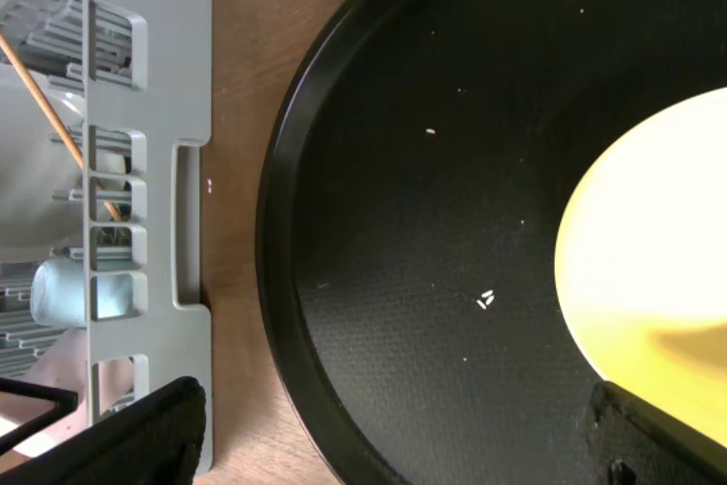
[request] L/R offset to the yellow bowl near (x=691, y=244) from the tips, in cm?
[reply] right by 12.5 cm
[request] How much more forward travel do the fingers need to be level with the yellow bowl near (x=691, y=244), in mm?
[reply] 94 mm
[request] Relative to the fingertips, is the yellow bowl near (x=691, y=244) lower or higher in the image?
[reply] higher
